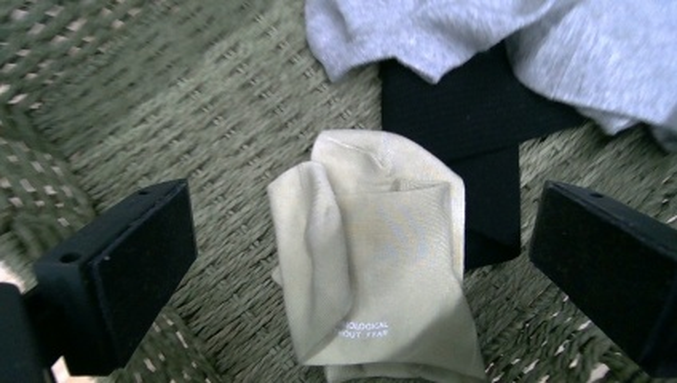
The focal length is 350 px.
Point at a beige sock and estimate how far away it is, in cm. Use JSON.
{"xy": [368, 206], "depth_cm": 16.2}
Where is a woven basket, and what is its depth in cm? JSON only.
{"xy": [160, 90], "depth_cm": 18.8}
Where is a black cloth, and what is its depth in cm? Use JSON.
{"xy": [468, 117], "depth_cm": 16.8}
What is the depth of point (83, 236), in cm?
6.4
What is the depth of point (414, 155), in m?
0.160
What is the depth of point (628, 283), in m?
0.066
